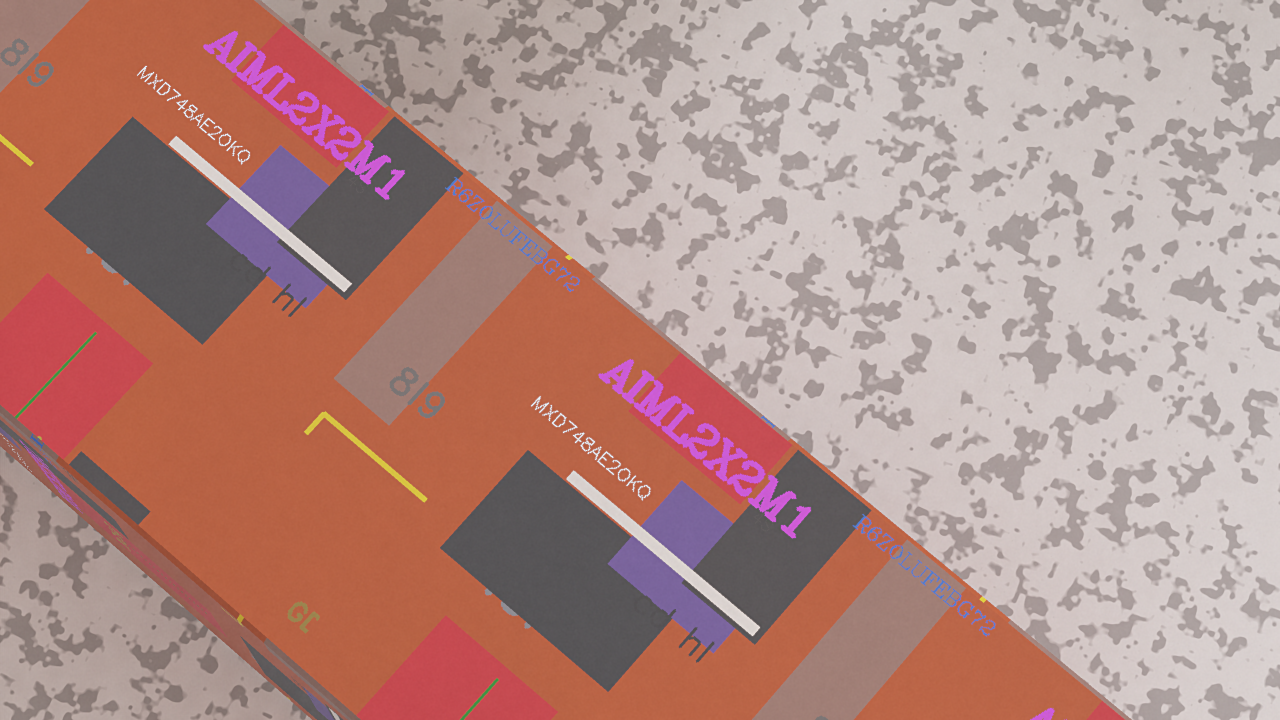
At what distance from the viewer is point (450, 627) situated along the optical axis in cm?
47.4

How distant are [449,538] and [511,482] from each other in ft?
0.039

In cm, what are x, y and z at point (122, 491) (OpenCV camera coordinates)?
(-7.4, 1.9, 48.0)

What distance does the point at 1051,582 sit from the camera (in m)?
0.541

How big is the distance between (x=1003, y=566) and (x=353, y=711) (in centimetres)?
12.3

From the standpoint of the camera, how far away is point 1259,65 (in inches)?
22.24

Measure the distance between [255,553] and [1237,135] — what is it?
0.188 m

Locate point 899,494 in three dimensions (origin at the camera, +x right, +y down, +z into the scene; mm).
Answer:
(42, 22, 545)

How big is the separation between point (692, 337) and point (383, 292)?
8.0cm

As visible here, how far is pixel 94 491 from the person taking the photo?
480 millimetres

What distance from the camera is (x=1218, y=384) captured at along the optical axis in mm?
550

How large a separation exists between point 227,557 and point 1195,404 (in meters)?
0.167

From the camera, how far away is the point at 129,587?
54.3 cm

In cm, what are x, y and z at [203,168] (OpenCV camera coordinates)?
(-6.4, -2.8, 49.3)

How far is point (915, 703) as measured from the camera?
0.470 meters

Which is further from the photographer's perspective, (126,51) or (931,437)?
(931,437)

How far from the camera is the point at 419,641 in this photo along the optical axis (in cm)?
47.3

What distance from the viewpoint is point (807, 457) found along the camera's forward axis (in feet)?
1.575

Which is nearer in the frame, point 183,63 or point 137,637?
point 183,63

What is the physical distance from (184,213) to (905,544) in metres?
0.116

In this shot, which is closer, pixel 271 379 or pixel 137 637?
pixel 271 379
